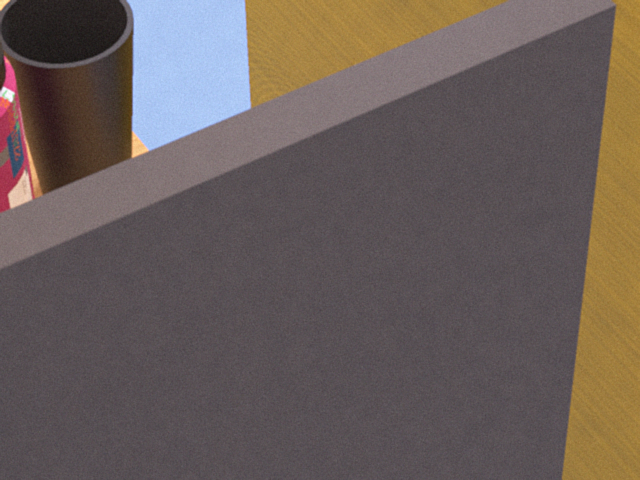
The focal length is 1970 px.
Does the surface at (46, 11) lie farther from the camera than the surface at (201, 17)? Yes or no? No.
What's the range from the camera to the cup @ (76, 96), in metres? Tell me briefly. The cup @ (76, 96) sits about 0.944 metres away.
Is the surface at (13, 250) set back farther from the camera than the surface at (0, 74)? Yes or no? No.
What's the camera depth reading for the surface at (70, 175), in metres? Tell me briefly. It's roughly 0.988 metres from the lens.
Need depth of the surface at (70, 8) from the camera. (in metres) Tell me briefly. About 0.983 metres from the camera.
